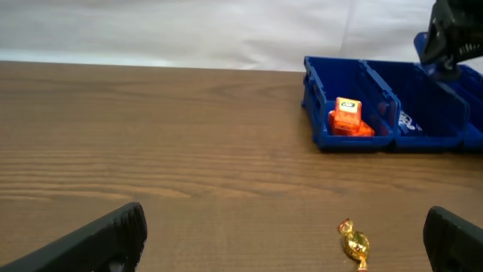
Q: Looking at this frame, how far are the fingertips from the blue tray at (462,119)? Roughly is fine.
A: Approx. 38 cm
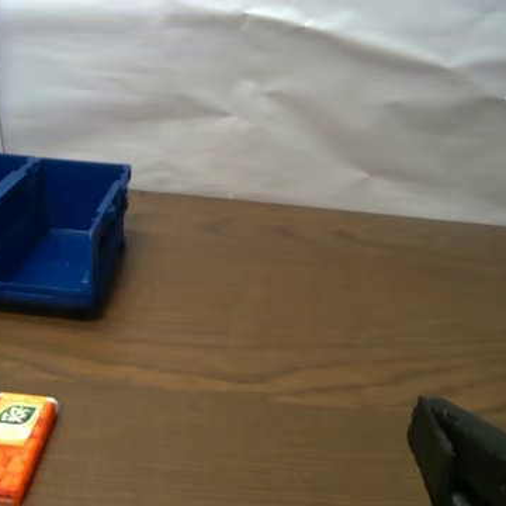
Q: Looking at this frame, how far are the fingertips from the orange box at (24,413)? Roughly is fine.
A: Approx. 21 cm
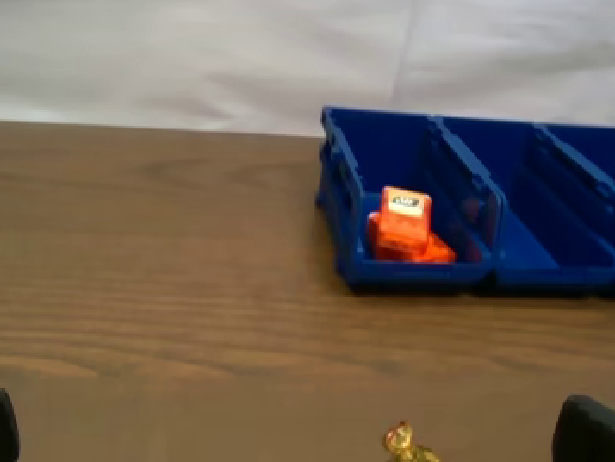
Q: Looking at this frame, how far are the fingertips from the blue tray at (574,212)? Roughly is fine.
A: Approx. 41 cm
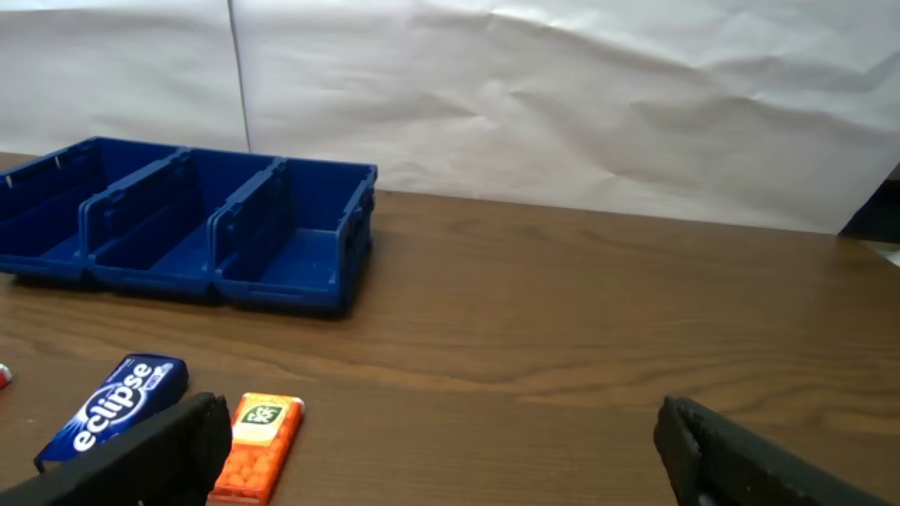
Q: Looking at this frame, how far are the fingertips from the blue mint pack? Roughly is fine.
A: Approx. 25 cm
